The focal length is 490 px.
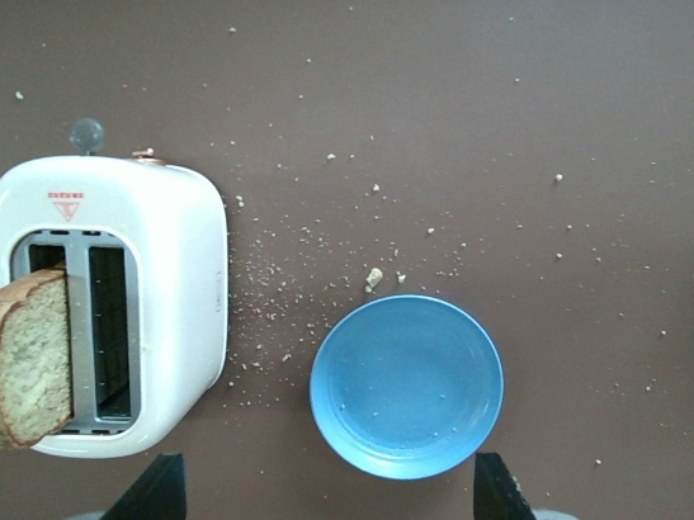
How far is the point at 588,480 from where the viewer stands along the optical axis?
1.739 feet

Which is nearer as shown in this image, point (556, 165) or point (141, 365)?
point (141, 365)

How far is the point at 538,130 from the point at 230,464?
18.79 inches

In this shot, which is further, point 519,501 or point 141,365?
point 141,365

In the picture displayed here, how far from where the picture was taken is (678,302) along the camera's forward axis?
19.96 inches

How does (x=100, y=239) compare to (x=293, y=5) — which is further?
(x=293, y=5)

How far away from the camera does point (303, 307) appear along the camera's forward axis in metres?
0.510

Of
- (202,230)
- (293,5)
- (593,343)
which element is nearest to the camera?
(202,230)

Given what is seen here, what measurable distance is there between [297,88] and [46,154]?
0.255 metres

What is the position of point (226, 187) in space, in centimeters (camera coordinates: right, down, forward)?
(-12.0, -7.2, 49.6)

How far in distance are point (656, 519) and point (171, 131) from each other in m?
0.674

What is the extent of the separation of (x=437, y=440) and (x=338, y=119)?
0.349 meters

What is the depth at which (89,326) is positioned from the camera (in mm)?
352

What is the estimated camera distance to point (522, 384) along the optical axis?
1.700ft

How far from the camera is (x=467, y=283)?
1.660 feet

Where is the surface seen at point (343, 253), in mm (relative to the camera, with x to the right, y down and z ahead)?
(-4, -7, 503)

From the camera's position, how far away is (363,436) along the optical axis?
1.702ft

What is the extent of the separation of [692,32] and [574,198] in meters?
0.195

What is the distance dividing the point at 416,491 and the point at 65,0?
0.610 meters

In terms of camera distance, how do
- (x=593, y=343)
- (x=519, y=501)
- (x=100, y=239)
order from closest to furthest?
(x=519, y=501), (x=100, y=239), (x=593, y=343)

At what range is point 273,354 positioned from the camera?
1.691 ft

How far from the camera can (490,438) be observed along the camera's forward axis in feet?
1.723

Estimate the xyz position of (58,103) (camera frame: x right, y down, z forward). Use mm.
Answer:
(-279, -151, 487)
